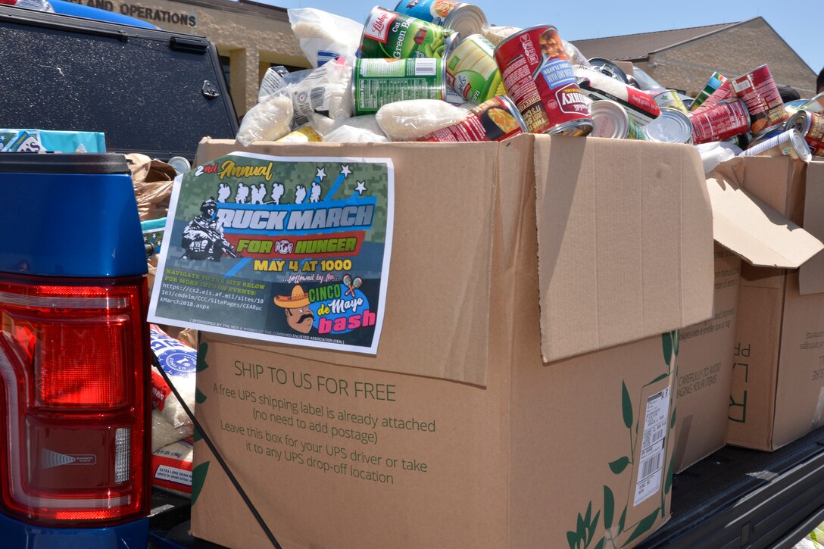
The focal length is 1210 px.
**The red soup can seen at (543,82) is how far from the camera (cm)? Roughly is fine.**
130

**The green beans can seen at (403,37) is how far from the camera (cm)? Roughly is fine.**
153

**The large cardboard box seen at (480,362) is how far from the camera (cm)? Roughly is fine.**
118

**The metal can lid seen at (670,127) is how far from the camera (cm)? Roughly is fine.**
186

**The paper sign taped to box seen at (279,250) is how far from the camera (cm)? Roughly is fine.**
126

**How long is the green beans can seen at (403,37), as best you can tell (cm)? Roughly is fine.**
12

